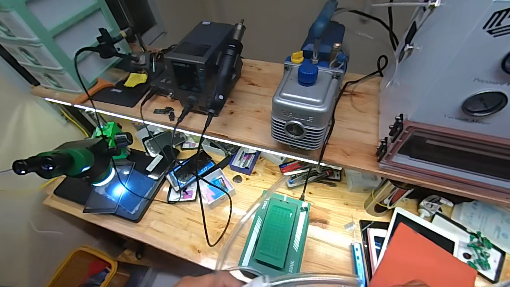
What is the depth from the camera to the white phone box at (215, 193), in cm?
79.7
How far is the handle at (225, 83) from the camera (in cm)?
51.4
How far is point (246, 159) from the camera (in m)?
0.846
